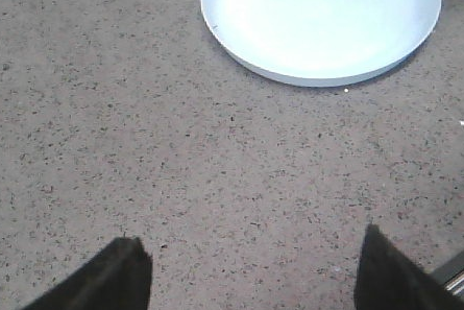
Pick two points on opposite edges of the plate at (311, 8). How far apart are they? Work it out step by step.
True span ≈ 17.9 cm
Endpoints: (201, 8), (439, 8)
Apparent span = 439 - 201 = 238 px
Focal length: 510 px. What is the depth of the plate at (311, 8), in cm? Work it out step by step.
Depth = focal length · true span / apparent span = 510 · 17.9 / 238 = 38.4 cm
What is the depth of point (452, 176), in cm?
32.3
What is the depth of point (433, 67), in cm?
37.3
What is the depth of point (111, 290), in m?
0.097
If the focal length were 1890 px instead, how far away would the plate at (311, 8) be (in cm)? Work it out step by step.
Depth = focal length · true span / apparent span = 1890 · 17.9 / 238 = 142.1 cm
